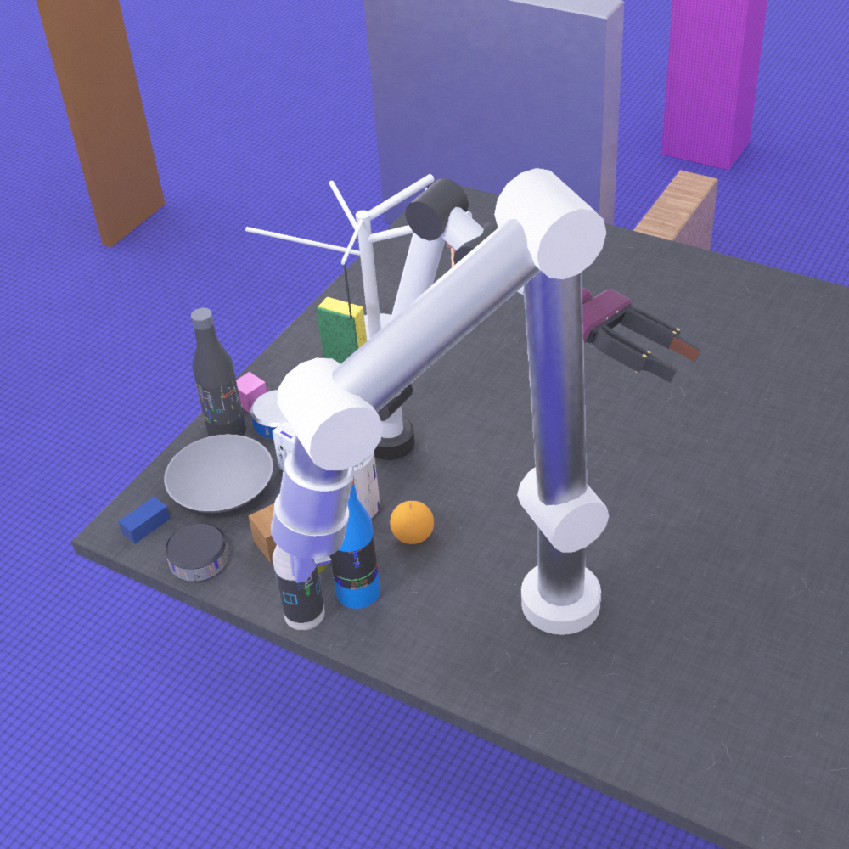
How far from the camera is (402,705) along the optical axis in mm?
2464

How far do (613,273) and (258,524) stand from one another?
2.738 ft

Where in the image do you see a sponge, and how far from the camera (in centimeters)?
(340,328), 199.6 centimeters

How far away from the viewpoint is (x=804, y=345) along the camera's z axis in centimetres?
210.6

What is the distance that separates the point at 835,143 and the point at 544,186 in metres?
2.823

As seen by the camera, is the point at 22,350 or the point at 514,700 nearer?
the point at 514,700

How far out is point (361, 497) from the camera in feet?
6.007

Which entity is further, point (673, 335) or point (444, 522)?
point (444, 522)

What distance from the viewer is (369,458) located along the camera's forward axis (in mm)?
1807

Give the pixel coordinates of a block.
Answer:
(144, 520)

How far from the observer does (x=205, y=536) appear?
5.984 feet

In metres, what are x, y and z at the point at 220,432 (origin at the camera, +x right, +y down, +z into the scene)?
(-0.314, 0.012, 1.996)

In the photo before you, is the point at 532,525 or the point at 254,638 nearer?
the point at 532,525

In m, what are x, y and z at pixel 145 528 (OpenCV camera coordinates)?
(-0.401, 0.150, 1.871)

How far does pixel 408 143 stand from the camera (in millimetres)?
3435

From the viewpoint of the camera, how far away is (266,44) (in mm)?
4523

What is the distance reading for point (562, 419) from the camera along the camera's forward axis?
1466 millimetres

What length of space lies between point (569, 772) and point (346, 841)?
0.816 meters

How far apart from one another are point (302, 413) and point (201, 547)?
585 mm
